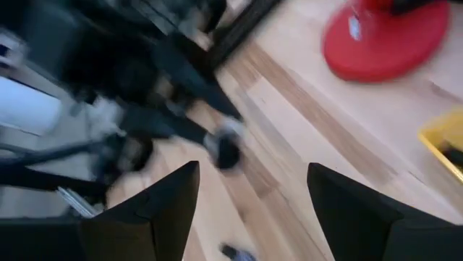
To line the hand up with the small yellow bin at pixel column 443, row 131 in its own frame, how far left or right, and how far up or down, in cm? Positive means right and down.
19, 2
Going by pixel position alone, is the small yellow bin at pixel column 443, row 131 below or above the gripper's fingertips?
above
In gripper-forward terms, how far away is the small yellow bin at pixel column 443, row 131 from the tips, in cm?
11
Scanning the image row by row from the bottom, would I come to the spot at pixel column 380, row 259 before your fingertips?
yes
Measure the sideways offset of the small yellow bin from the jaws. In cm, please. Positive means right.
19
